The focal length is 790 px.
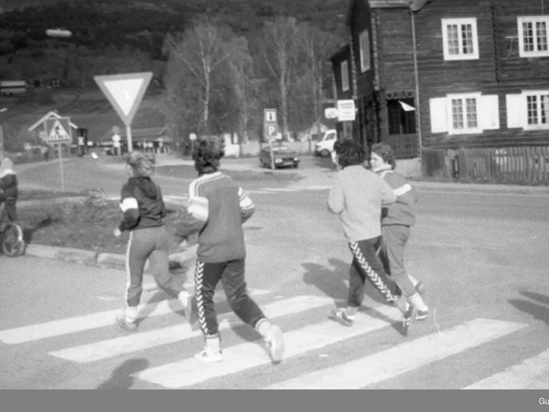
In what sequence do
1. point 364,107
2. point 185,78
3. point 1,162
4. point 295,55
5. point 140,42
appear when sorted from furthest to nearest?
1. point 364,107
2. point 185,78
3. point 295,55
4. point 1,162
5. point 140,42

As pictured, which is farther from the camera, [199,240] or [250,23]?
[250,23]

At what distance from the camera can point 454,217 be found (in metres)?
16.5

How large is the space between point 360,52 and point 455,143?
6.98 meters

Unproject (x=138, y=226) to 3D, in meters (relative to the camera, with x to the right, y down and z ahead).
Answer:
(-1.34, 0.20, 7.83)

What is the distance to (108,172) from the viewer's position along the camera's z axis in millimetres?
21945

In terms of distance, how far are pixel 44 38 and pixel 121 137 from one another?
12.9 feet

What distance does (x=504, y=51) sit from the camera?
34.6 meters

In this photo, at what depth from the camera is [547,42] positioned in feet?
112

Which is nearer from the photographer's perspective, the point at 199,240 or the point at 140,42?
the point at 199,240

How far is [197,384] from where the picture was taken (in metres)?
5.78

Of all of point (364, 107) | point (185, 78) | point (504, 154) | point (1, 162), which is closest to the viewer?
point (1, 162)

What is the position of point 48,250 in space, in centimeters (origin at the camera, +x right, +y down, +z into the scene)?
(-358, 70, 1258)

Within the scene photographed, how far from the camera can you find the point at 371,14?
3475 cm

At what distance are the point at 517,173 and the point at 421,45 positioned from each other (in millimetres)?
10248

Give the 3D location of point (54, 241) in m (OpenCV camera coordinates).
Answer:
(-3.69, 0.59, 13.30)

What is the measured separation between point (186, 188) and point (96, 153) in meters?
19.9

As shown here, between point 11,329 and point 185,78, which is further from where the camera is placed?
point 185,78

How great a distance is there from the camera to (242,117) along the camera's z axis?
29364 millimetres

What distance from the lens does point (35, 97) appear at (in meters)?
6.18

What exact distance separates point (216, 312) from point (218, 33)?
268 inches

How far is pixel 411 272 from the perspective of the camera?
1058 cm

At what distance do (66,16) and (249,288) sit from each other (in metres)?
4.62
